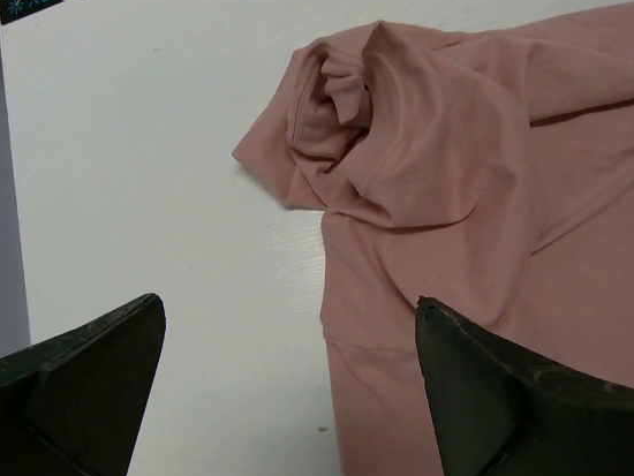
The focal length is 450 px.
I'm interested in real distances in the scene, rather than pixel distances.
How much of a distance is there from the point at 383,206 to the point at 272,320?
12.9 cm

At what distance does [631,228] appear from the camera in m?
0.325

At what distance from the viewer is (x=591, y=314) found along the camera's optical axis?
319 mm

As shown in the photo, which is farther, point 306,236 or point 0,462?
point 306,236

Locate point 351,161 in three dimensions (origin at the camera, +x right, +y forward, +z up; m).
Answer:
(0.024, 0.318, 0.053)

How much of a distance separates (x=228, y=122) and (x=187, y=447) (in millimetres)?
278

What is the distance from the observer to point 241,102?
402 mm

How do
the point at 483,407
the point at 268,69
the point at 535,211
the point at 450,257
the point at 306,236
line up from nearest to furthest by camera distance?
the point at 483,407 → the point at 535,211 → the point at 450,257 → the point at 306,236 → the point at 268,69

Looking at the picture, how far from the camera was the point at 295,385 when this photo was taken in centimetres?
35.0

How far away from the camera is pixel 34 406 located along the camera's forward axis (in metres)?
0.077

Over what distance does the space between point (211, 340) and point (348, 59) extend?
23.9 centimetres

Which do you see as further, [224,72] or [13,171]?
[13,171]

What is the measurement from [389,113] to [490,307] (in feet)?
0.494

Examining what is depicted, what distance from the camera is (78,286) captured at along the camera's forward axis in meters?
0.403

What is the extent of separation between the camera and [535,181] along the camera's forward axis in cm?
30.8

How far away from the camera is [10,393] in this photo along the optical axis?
7.1 centimetres

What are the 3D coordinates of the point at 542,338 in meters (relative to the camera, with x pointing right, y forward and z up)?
(0.159, 0.320, -0.071)

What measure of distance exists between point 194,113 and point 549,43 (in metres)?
0.288

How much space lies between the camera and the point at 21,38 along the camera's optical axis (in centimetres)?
46.5

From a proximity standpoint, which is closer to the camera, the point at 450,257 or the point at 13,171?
the point at 450,257

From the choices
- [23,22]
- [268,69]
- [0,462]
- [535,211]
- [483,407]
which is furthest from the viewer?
[23,22]

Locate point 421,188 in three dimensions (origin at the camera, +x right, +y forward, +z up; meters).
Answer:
(0.071, 0.311, 0.033)

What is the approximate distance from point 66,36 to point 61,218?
18.9 cm
